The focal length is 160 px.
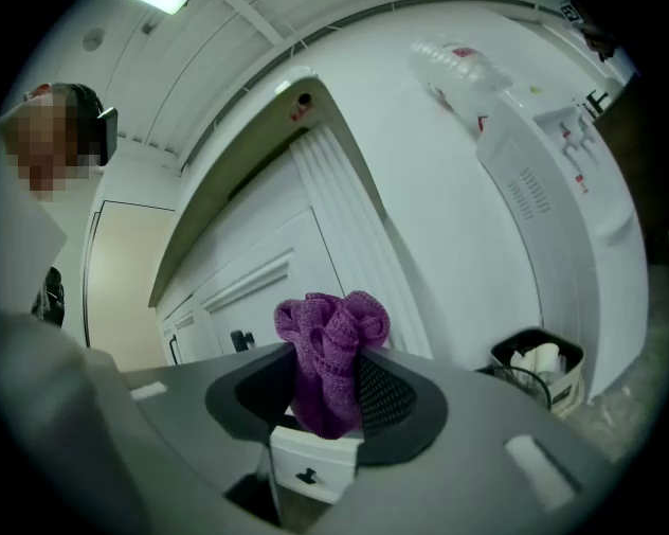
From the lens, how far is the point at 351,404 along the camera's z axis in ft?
0.277

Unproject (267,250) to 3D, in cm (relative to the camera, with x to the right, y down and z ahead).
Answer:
(-7.4, -1.9, 16.7)

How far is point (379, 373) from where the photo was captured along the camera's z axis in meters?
0.073

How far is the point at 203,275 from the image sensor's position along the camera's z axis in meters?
0.239

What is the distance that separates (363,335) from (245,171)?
0.233 meters

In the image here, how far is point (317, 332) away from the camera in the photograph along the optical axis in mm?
97

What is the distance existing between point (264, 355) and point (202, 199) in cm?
24.0

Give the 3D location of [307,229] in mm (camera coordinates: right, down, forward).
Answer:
(-25, -36, 146)

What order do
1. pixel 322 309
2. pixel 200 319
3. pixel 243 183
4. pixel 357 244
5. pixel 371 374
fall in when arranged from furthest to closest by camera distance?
pixel 200 319 → pixel 243 183 → pixel 357 244 → pixel 322 309 → pixel 371 374

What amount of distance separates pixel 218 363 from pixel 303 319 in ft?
0.181

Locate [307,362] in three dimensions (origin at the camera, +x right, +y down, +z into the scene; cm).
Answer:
(-1.7, 6.0, 9.1)

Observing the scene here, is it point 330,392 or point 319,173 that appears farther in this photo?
point 319,173

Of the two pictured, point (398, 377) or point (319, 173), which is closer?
point (398, 377)

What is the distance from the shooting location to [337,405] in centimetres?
8.2

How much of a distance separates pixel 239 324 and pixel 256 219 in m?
0.142

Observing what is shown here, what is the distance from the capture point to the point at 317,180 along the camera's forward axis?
14.5 cm

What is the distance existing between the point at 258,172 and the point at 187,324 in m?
0.378

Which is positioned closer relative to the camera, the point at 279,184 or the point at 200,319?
the point at 279,184

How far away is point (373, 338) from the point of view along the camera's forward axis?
0.102 metres

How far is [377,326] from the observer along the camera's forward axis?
0.103 meters

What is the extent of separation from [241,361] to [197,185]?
0.228 metres

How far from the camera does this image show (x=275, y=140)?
15.3cm

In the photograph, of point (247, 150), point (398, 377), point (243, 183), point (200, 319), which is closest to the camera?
point (398, 377)
